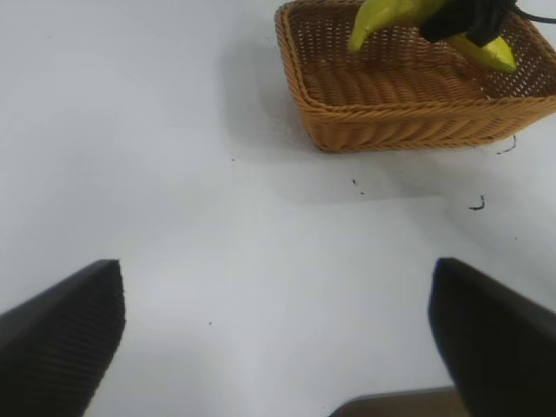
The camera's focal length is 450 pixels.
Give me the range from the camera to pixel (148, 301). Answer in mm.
303 millimetres.
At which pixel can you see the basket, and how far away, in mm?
(392, 121), 337 millimetres
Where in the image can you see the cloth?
Not in the image.
